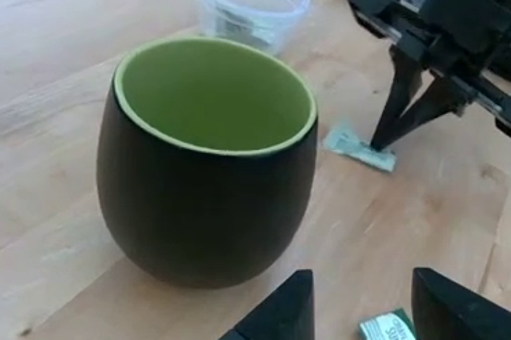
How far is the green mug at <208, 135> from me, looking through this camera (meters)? about 0.239 m
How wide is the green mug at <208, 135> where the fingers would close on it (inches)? about 3.6 in
